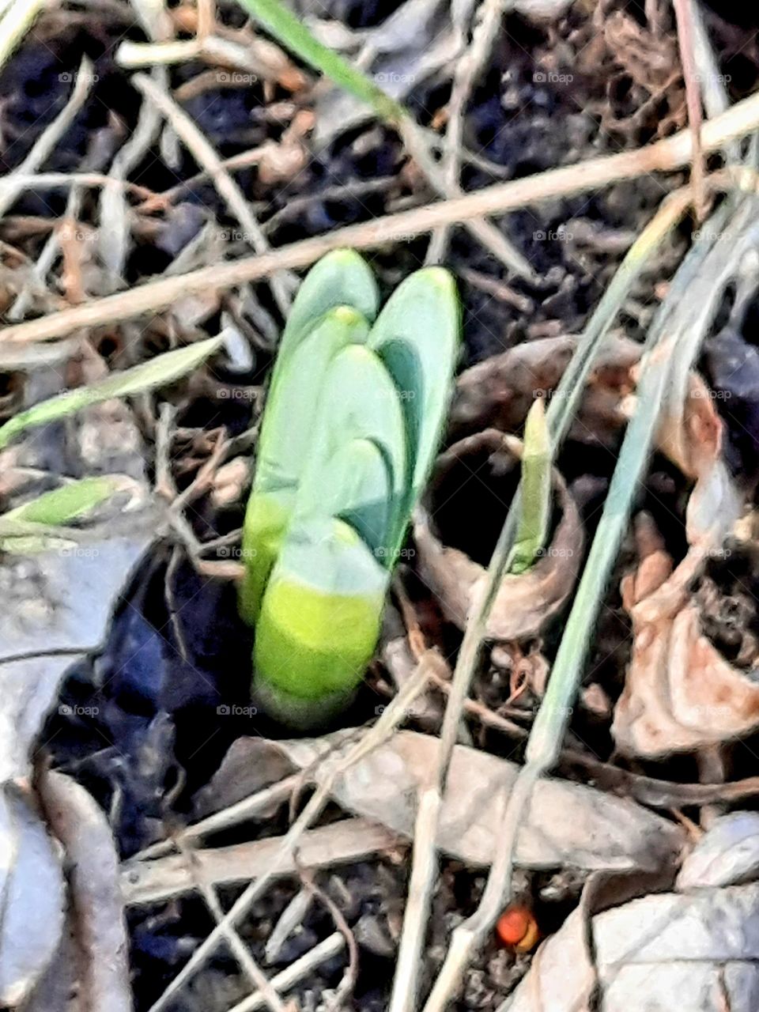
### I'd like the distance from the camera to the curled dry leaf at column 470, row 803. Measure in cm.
Approx. 20.3 cm.

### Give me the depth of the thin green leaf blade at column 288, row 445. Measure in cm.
Approx. 20.3 cm.

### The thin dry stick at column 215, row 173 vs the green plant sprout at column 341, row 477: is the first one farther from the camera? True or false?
True.

